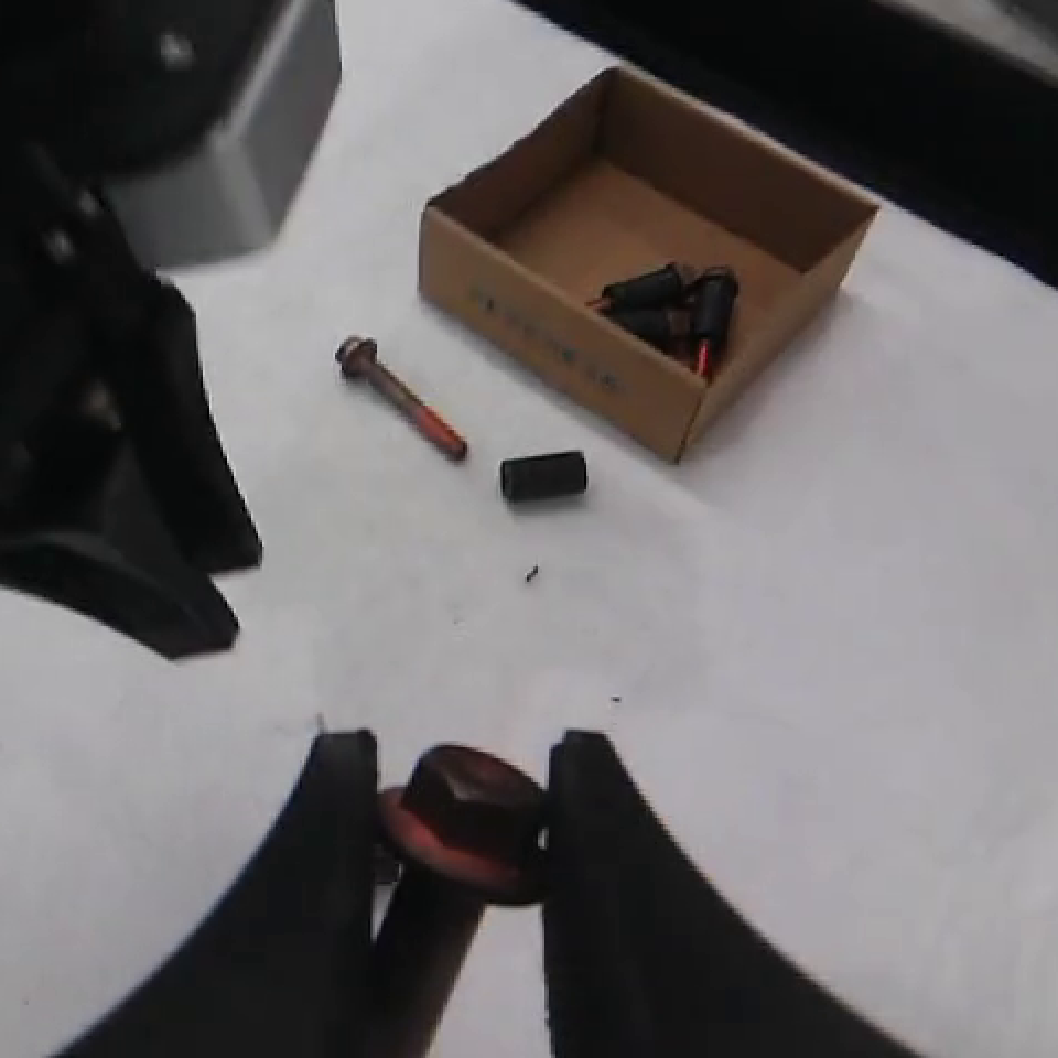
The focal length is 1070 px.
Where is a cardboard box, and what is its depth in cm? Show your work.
Location: (514, 274)
Edges: (497, 156), (788, 343)
Span in pixels = sqrt((788 - 497)**2 + (343 - 156)**2) = 346 px
Real span ~ 16.2 cm
Distance from the camera = focal length * real span / span in pixels = 1070 * 16.2 / 346 = 50.1 cm
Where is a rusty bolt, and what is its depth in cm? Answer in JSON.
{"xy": [463, 823], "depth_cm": 10.0}
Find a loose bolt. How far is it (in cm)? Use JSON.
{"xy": [402, 397], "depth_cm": 47.8}
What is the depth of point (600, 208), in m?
0.564
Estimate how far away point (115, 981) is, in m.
0.348
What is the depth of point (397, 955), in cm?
10.2
